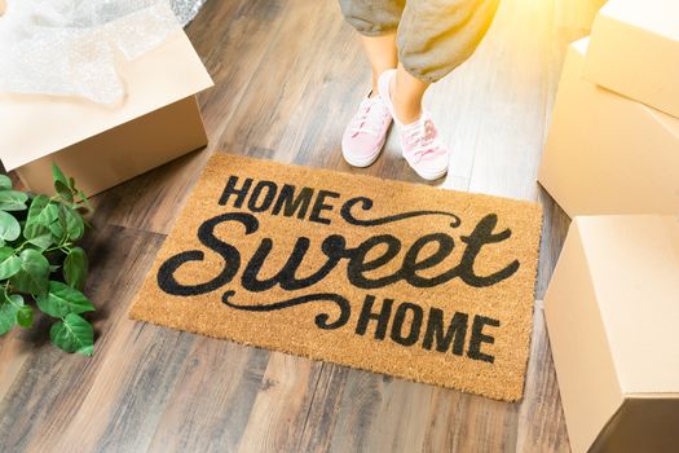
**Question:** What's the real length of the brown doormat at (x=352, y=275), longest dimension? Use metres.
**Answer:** About 0.68m

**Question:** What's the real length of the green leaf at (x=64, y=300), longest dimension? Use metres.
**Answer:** About 0.10m

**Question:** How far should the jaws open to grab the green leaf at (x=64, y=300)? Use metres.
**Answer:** About 0.06m

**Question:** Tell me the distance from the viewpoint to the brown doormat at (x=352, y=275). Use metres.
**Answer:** About 1.69m

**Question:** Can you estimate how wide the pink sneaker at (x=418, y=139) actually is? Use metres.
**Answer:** About 0.08m

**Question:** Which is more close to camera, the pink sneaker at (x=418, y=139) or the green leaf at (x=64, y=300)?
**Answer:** The green leaf

